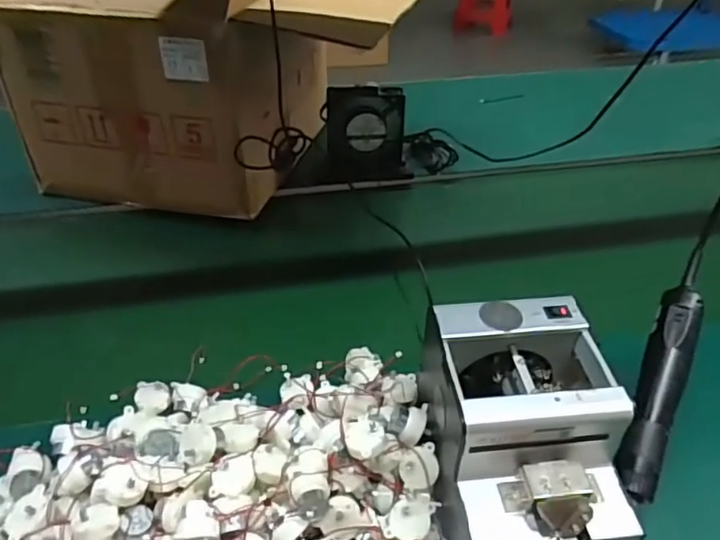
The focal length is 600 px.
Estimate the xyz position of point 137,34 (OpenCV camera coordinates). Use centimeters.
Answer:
(-27.1, -28.7, 72.7)

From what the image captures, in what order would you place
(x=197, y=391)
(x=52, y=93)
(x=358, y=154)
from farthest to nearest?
(x=358, y=154)
(x=52, y=93)
(x=197, y=391)

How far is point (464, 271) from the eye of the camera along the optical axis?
0.929 metres

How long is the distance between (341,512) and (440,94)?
0.955 metres

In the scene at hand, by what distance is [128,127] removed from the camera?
31.75 inches

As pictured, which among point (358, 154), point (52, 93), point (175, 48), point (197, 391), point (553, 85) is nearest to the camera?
point (197, 391)

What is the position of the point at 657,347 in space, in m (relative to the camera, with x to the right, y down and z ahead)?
(0.268, 0.070, 0.539)

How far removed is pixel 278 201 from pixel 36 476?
0.522 metres

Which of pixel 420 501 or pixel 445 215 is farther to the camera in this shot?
pixel 445 215

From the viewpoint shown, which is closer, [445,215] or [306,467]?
[306,467]

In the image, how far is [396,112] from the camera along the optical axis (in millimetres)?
910

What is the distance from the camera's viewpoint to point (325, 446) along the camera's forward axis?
48.8 centimetres

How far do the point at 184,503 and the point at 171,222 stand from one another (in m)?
0.566

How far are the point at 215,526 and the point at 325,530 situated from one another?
0.278 feet

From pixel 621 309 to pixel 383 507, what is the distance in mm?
488

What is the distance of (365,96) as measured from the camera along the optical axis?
0.892 metres

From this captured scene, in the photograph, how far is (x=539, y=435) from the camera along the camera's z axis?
1.385ft

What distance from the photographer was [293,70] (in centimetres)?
91.6

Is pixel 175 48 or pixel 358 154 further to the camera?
pixel 358 154

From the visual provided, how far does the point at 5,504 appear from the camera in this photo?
0.482 metres

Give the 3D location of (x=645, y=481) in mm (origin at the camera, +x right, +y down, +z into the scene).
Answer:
(234, 173, 489)

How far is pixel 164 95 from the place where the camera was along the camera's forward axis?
2.506ft

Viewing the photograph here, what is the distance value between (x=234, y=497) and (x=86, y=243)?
2.021ft
